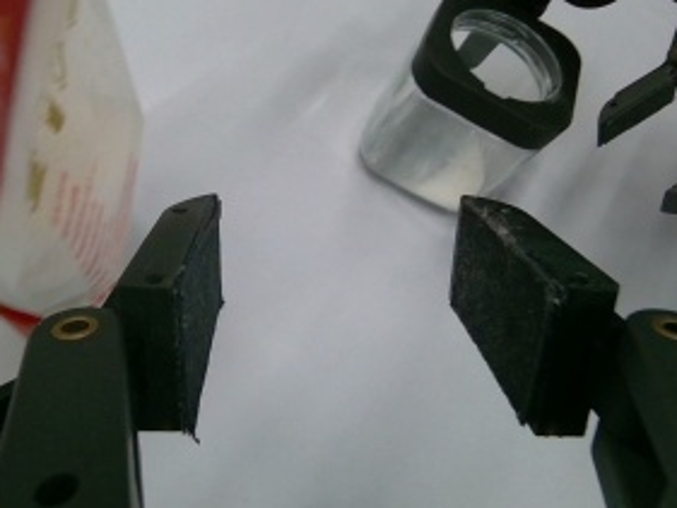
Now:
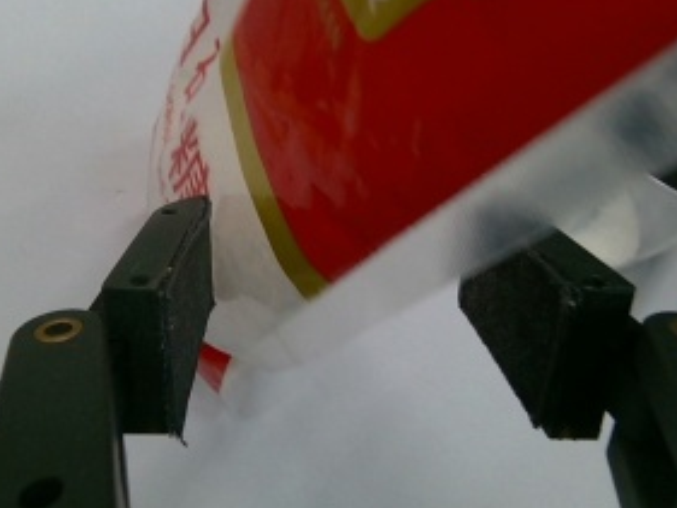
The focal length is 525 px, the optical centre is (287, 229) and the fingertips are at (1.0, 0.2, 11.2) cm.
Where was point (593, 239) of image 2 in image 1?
[442, 184]
